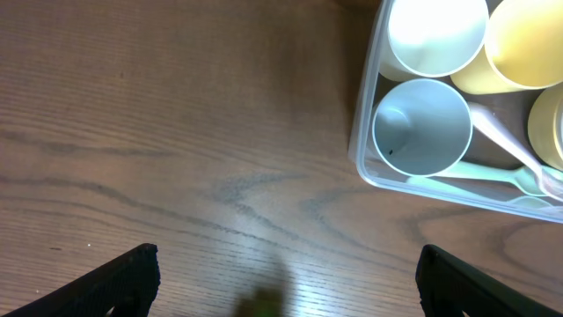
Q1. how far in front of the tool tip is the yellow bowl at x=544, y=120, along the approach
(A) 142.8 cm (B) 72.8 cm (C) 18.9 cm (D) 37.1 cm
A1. C

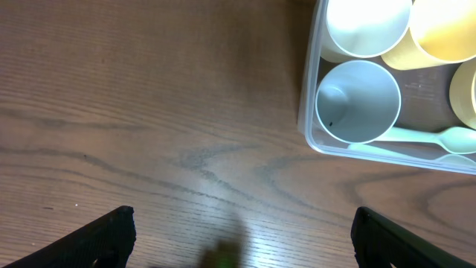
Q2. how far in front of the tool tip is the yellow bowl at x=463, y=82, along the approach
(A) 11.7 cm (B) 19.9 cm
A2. B

